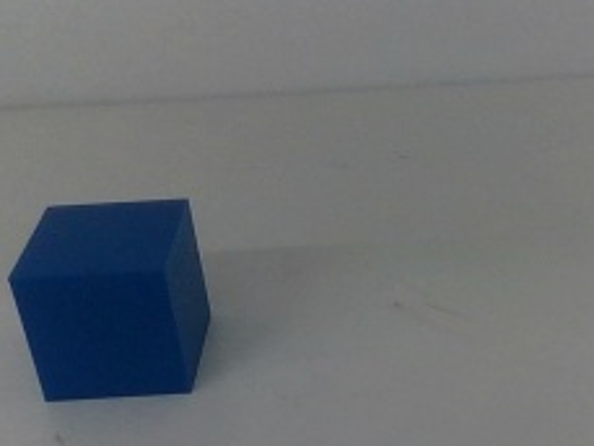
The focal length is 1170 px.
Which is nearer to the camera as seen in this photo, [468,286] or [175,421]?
[175,421]

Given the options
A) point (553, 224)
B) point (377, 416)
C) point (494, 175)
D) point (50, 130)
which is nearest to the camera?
point (377, 416)

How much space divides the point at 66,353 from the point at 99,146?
8.66 inches

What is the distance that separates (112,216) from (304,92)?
0.816 ft

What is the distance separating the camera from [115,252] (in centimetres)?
39.9

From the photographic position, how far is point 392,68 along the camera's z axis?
0.651 metres

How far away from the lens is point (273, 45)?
2.141 ft

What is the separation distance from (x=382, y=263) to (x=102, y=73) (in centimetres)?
25.9

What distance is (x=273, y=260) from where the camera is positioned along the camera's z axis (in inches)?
19.20

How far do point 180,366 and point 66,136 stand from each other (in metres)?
0.247

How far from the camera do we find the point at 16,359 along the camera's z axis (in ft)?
1.445

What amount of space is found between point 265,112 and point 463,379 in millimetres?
262

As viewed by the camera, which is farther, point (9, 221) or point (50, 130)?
point (50, 130)

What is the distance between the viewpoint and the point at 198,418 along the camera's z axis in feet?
1.295

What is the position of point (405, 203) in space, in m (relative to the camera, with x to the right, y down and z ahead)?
(0.049, -0.009, 0.522)

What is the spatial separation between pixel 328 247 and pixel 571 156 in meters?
0.135

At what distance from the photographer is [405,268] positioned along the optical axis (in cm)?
47.3

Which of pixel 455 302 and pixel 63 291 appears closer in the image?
pixel 63 291

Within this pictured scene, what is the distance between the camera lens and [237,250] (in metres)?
0.500

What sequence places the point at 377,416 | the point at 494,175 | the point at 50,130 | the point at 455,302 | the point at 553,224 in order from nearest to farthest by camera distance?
the point at 377,416 → the point at 455,302 → the point at 553,224 → the point at 494,175 → the point at 50,130

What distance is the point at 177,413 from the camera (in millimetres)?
399

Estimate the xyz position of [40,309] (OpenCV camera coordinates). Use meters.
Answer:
(-0.084, 0.029, 0.396)

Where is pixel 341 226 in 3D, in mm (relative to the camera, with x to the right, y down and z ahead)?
(19, 2, 509)
